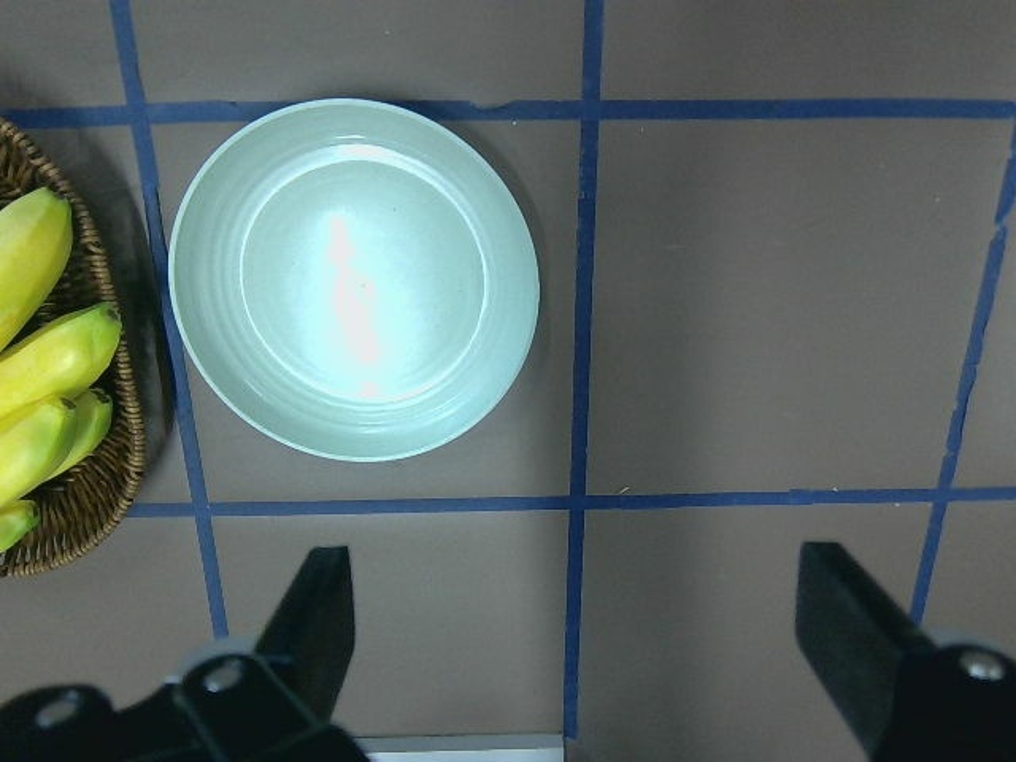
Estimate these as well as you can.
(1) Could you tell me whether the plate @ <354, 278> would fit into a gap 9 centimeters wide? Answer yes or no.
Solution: No
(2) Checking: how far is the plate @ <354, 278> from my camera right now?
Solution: 41.6 centimeters
